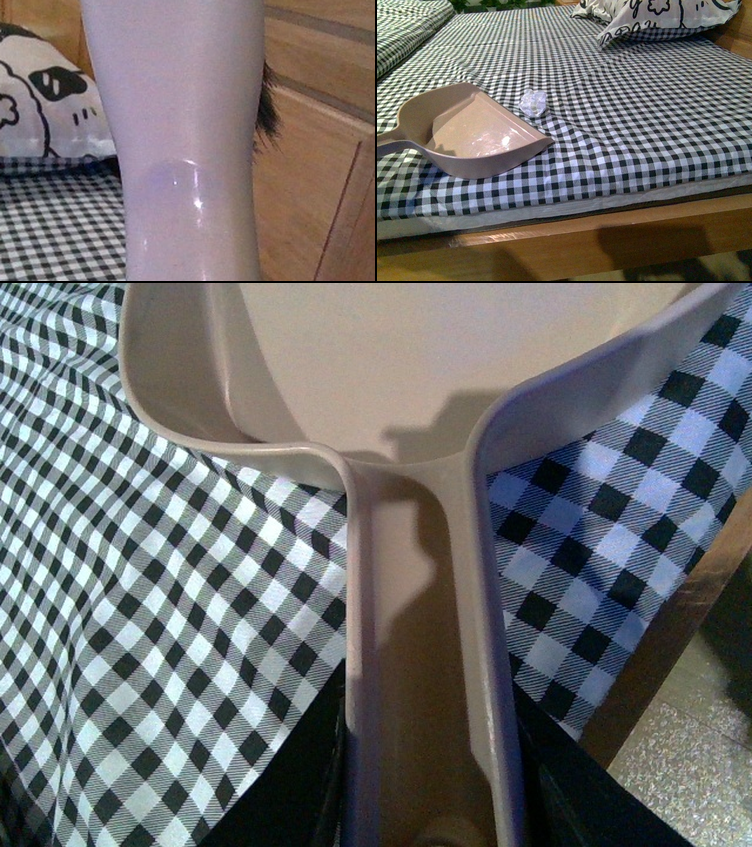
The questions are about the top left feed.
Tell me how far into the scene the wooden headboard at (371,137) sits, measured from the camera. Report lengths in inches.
20.3 in
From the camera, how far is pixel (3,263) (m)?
0.575 m
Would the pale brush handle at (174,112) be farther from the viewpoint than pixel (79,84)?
Nope
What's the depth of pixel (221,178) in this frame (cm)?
8.7 cm
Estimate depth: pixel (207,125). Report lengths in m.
0.091 m
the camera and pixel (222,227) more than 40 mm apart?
Yep
